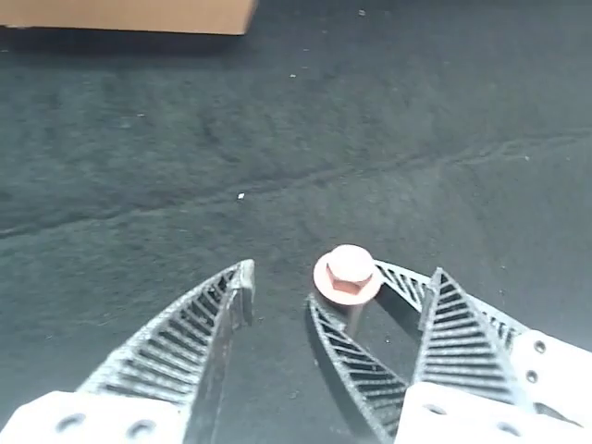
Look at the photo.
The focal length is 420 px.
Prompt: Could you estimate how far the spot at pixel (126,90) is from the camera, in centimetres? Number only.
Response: 26.3

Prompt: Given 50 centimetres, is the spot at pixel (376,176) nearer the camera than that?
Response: yes

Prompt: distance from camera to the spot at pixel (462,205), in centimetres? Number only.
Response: 31.6

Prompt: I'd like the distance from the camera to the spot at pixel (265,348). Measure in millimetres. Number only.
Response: 241

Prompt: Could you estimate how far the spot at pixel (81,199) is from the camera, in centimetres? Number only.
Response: 23.6

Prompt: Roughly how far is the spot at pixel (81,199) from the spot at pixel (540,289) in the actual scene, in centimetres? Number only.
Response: 32.0

